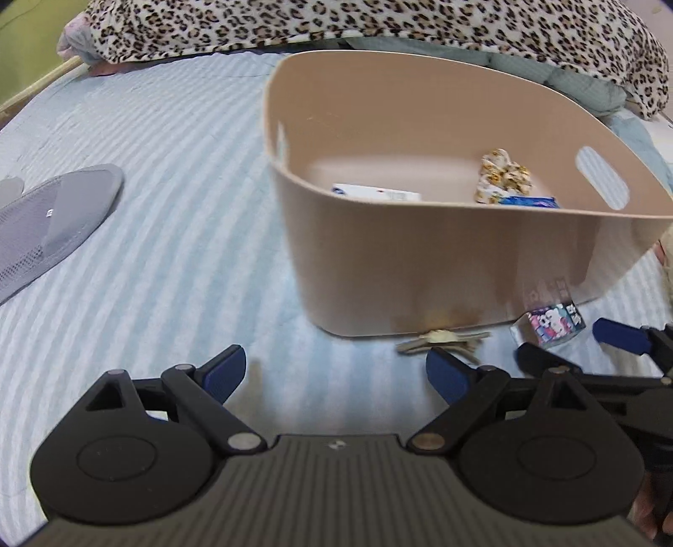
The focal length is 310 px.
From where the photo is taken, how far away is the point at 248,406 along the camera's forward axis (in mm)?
156

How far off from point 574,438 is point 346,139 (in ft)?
0.909

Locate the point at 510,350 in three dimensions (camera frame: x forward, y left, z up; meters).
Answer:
(0.181, -0.114, -0.051)

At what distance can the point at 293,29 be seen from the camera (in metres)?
0.443

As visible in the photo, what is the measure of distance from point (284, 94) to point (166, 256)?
0.143 m

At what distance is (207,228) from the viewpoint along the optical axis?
224 mm

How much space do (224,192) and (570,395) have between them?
0.869 ft

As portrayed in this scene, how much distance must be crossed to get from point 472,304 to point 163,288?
0.194 metres

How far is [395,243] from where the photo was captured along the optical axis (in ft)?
0.349

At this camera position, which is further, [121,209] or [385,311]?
[121,209]

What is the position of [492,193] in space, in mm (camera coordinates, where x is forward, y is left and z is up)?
(258, -143, 74)

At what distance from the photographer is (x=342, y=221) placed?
0.100m

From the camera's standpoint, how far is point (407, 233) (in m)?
0.101

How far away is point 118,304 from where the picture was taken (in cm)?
18.1

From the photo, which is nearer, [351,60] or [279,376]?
[279,376]

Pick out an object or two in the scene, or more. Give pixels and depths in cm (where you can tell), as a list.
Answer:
- beige plastic bin [442,261]: 11.6 cm
- blue packet [532,203]
- grey slipper [50,222]
- floral scrunchie [502,177]: 27.4 cm
- white box [376,194]
- small cartoon-printed box [551,324]: 16.5 cm

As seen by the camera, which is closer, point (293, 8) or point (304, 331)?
point (304, 331)

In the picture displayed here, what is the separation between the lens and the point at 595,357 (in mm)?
175
